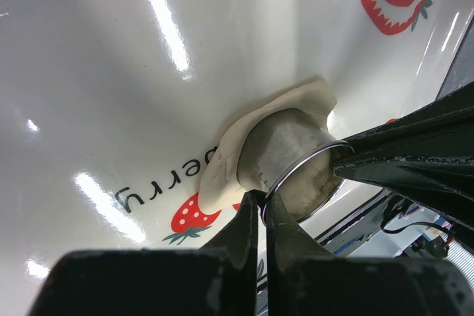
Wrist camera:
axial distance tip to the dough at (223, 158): 0.007 m
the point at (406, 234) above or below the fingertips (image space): below
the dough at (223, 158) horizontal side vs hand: left
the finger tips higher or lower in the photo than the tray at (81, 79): lower
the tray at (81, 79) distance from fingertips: 0.094 m
